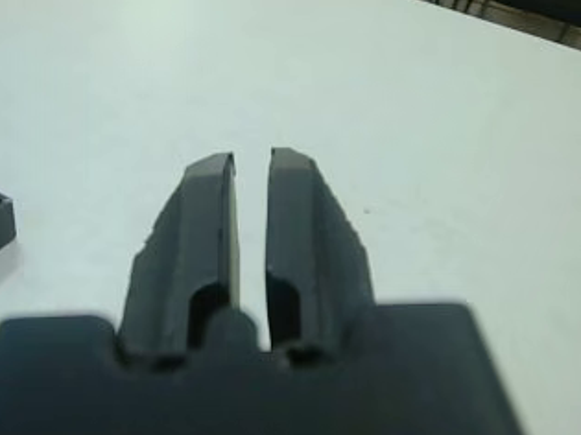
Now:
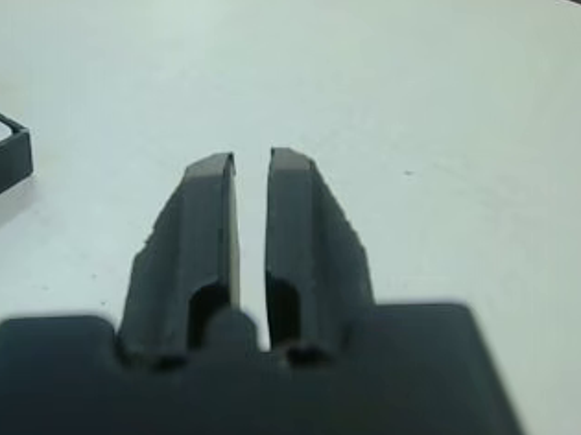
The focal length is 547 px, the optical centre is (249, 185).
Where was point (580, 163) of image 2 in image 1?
[524, 191]
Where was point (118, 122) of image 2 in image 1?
[94, 180]
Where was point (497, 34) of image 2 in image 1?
[447, 66]
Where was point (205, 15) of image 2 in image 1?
[172, 65]
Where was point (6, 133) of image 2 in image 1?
out of view
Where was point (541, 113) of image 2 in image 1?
[488, 144]
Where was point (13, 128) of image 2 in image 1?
out of view
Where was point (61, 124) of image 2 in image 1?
[40, 185]
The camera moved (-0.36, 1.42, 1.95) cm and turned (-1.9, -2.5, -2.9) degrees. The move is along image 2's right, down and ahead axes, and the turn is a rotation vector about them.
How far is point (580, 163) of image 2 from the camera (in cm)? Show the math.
Same point in image 1: (524, 191)
Lens distortion: small
With the camera's turn undone = (524, 191) rotated by (1.9, 2.5, 2.9) degrees = (554, 188)
Disparity in x = 554 − 580 = -26 px
Pixels from centre = 554 − 249 = 305 px
Depth = (focal length × move right − pixels from centre × move ahead) / disparity = (547 × (-0.36) − 305 × 1.95) / (-26) = (-196.92 − 594.75) / (-26) = -791.67 / (-26) = 30.4 cm
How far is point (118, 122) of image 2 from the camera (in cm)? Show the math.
Same point in image 1: (94, 180)
Lens distortion: small
With the camera's turn undone = (94, 180) rotated by (1.9, 2.5, 2.9) degrees = (120, 155)
Disparity in y = 155 − 122 = 33 px
Pixels from centre = 155 − 185 = -30 px
Depth = (focal length × move down − pixels from centre × move ahead) / disparity = (547 × 1.42 − (-30) × 1.95) / 33 = (776.74 − (-58.5)) / 33 = 835.24 / 33 = 25.3 cm
